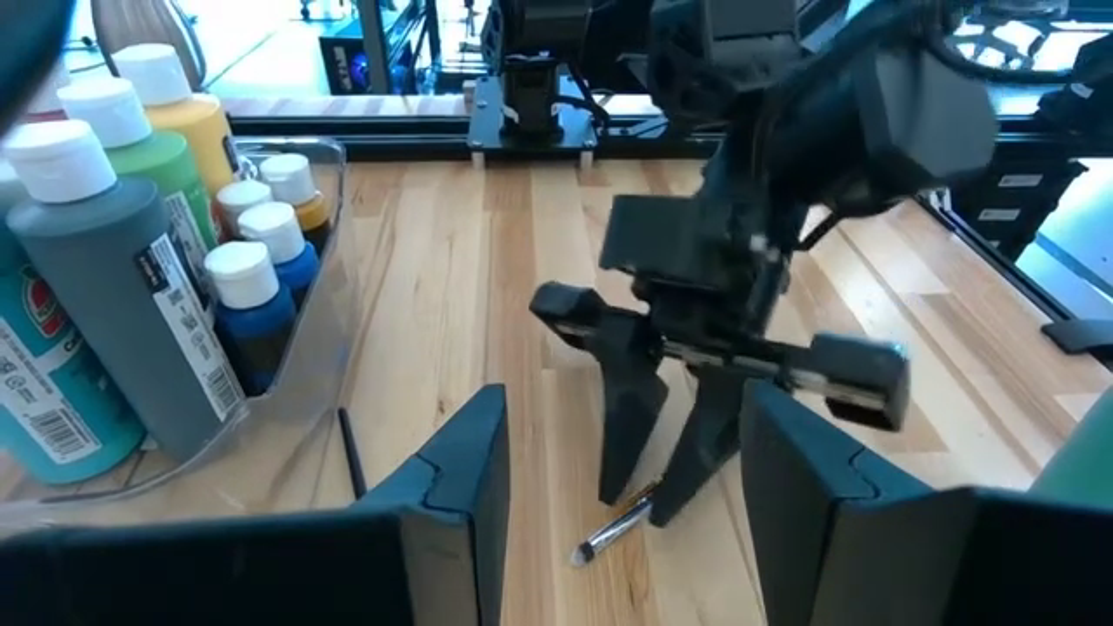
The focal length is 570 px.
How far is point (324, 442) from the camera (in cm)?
30.0
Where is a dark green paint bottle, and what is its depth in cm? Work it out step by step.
Position in the image: (105, 298)
Edge pixels: (72, 315), (175, 244)
Size in pixels = sqrt((175 - 72)**2 + (315 - 244)**2) = 125 px
Physical size ~ 5.0 cm
Depth = focal length * physical size / size in pixels = 570 * 5.0 / 125 = 22.8 cm
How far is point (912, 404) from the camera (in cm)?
32.9
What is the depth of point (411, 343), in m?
0.360
